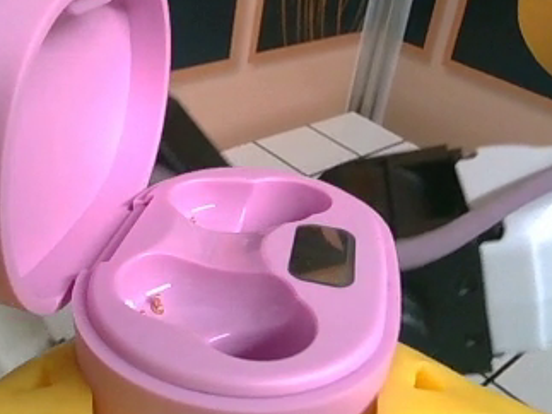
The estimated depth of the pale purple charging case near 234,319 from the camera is 8.6 cm.
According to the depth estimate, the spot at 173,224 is 9.7 cm from the camera.
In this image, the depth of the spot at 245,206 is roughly 11.3 cm.
